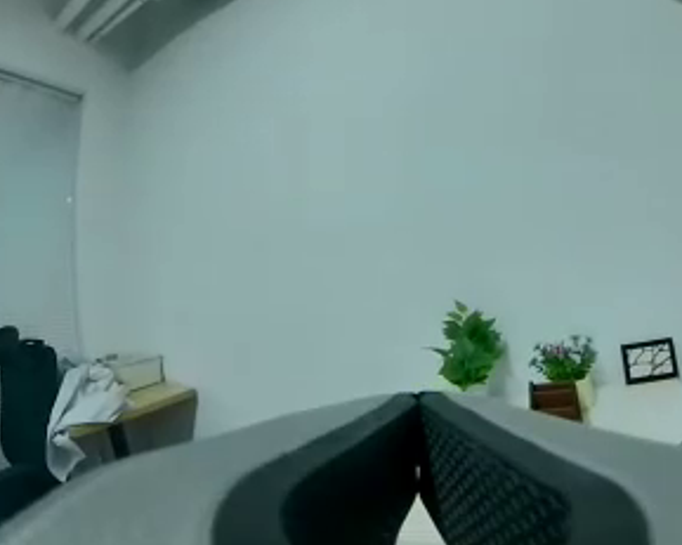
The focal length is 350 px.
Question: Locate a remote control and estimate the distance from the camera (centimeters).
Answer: not in view

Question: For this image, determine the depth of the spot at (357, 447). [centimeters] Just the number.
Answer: 8.4

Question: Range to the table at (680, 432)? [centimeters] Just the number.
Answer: 49.2

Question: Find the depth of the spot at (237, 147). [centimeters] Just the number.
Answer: 150.0

